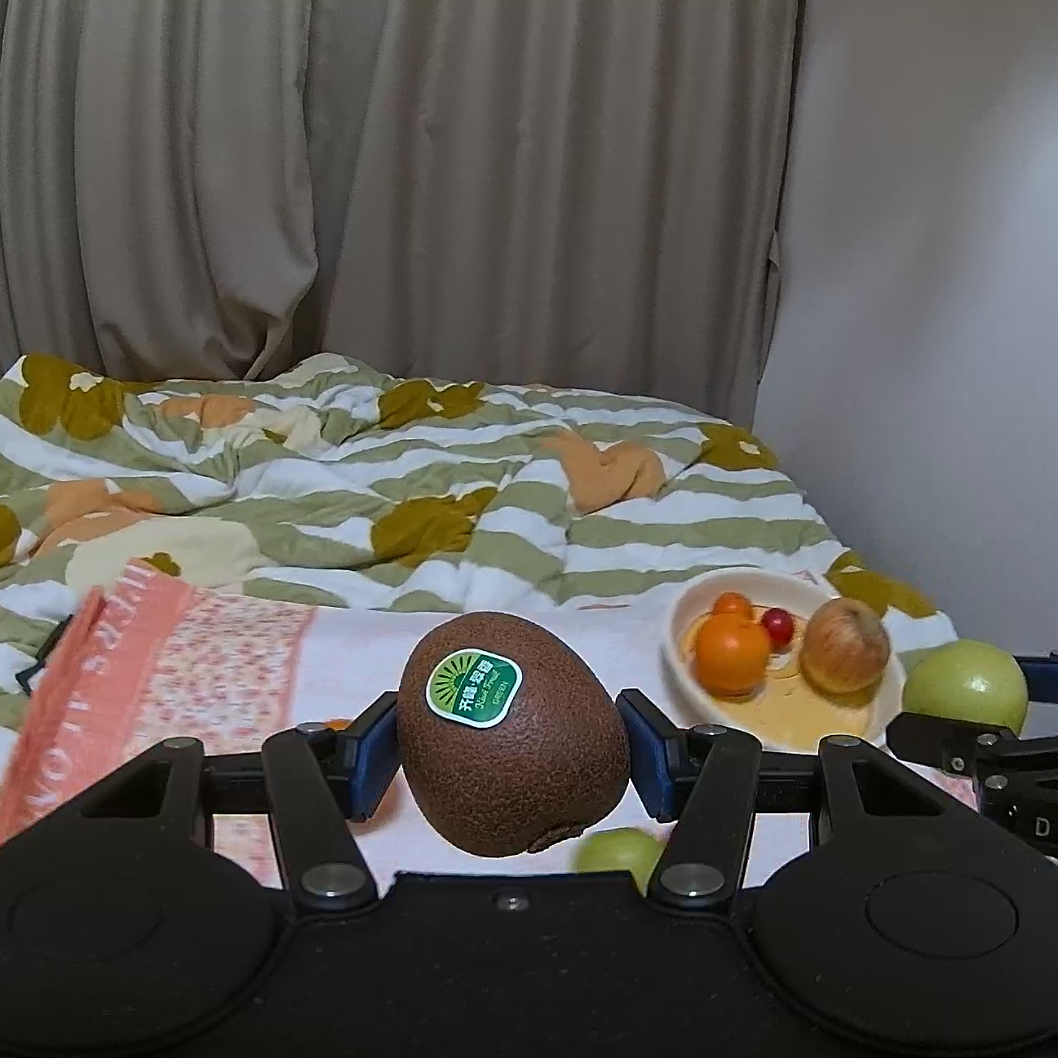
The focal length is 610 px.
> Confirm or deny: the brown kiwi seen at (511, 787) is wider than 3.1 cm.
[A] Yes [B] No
[A] Yes
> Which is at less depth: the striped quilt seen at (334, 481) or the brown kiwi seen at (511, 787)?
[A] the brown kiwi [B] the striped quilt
[A] the brown kiwi
